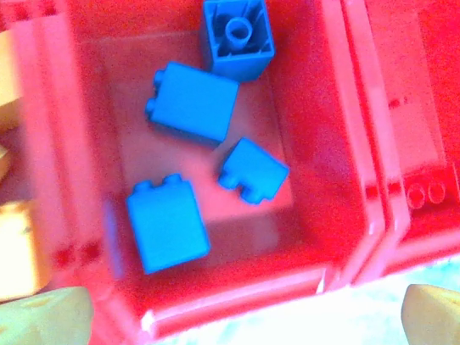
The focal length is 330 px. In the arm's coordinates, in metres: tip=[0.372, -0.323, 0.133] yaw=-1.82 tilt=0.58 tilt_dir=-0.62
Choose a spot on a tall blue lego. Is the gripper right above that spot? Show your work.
Tall blue lego: pixel (250, 169)
Going straight down, the gripper lands at: (203, 255)
Gap right in the picture ~ 0.022 m
Gap up in the picture ~ 0.049 m
Picture right, in the arm's axes = (cos(yaw), sin(yaw)) = (cos(-1.82), sin(-1.82)) = (-0.247, -0.969)
Picture up, in the arm's axes = (-sin(yaw), cos(yaw)) = (0.969, -0.247)
Move = gap right * picture right + gap up * picture up = 0.022 * (-0.247, -0.969) + 0.049 * (0.969, -0.247) = (0.042, -0.033) m
New position = tip + move = (0.372, -0.323) + (0.042, -0.033) = (0.414, -0.356) m
Length of the move = sqrt(0.042**2 + (-0.033)**2) = 0.053 m
Lined up (within 0.02 m)? 0.053 >= 0.02, so no
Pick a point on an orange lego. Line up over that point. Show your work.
Orange lego: pixel (8, 268)
Going straight down, the gripper lands at: (203, 255)
Gap right in the picture ~ -0.092 m
Gap up in the picture ~ 0.000 m
Picture right, in the arm's axes = (cos(yaw), sin(yaw)) = (cos(-1.82), sin(-1.82)) = (-0.247, -0.969)
Picture up, in the arm's axes = (-sin(yaw), cos(yaw)) = (0.969, -0.247)
Move = gap right * picture right + gap up * picture up = -0.092 * (-0.247, -0.969) + 0.000 * (0.969, -0.247) = (0.023, 0.089) m
New position = tip + move = (0.372, -0.323) + (0.023, 0.089) = (0.395, -0.234) m
Length of the move = sqrt(0.023**2 + 0.089**2) = 0.092 m
Lined up before the move (within 0.02 m)? 0.092 >= 0.02, so no
